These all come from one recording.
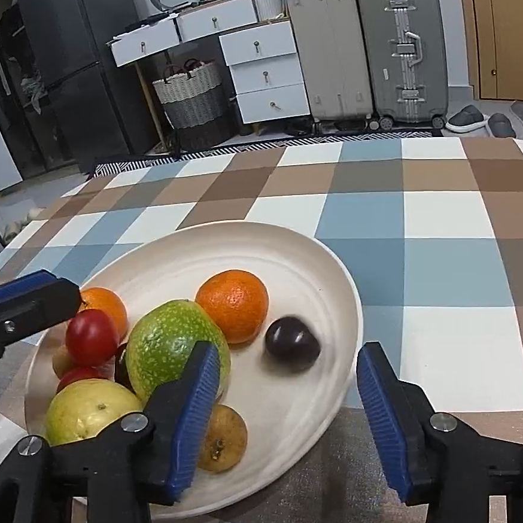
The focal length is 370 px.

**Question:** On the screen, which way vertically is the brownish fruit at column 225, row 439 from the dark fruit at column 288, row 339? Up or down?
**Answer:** down

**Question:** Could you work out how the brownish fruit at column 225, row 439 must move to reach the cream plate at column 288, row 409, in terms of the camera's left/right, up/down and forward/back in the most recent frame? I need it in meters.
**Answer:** right: 0.028 m, up: 0.001 m, forward: 0.034 m

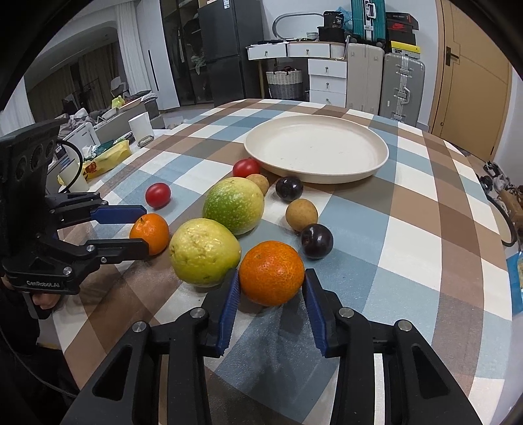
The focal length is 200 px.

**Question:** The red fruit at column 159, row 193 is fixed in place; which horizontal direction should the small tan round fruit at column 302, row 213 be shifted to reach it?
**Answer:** left

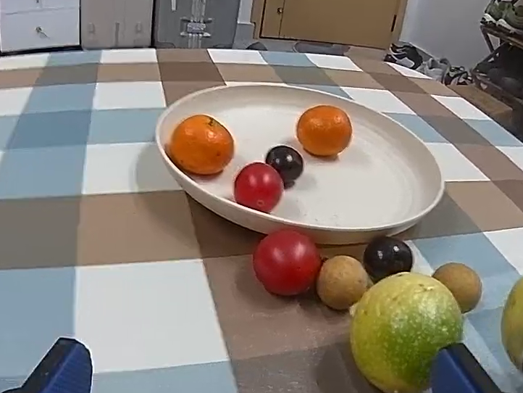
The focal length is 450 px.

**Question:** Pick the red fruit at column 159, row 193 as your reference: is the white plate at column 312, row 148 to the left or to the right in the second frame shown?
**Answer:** right

